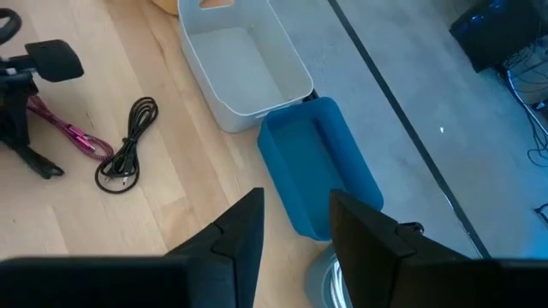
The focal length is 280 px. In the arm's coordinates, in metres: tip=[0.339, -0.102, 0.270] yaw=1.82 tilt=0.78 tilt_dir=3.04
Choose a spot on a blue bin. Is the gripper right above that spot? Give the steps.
Blue bin: pixel (312, 158)
Going straight down, the gripper lands at: (209, 240)
Error right in the image ~ 0.156 m
Error up in the image ~ 0.131 m
Image right, in the arm's axes = (cos(yaw), sin(yaw)) = (cos(1.82), sin(1.82)) = (-0.247, 0.969)
Image up, in the arm's axes = (-sin(yaw), cos(yaw)) = (-0.969, -0.247)
Move = error right * image right + error up * image up = 0.156 * (-0.247, 0.969) + 0.131 * (-0.969, -0.247) = (-0.165, 0.119) m
Goal = tip + move = (0.339, -0.102) + (-0.165, 0.119) = (0.174, 0.017) m
Distance to move = sqrt((-0.165)**2 + 0.119**2) = 0.203 m
Lined up (within 0.02 m)? 0.203 >= 0.02, so no
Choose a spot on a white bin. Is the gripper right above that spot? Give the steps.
White bin: pixel (252, 75)
Going straight down, the gripper lands at: (209, 240)
Error right in the image ~ 0.048 m
Error up in the image ~ 0.263 m
Image right, in the arm's axes = (cos(yaw), sin(yaw)) = (cos(1.82), sin(1.82)) = (-0.247, 0.969)
Image up, in the arm's axes = (-sin(yaw), cos(yaw)) = (-0.969, -0.247)
Move = error right * image right + error up * image up = 0.048 * (-0.247, 0.969) + 0.263 * (-0.969, -0.247) = (-0.267, -0.018) m
Goal = tip + move = (0.339, -0.102) + (-0.267, -0.018) = (0.072, -0.120) m
Distance to move = sqrt((-0.267)**2 + (-0.018)**2) = 0.268 m
Lined up (within 0.02 m)? 0.268 >= 0.02, so no
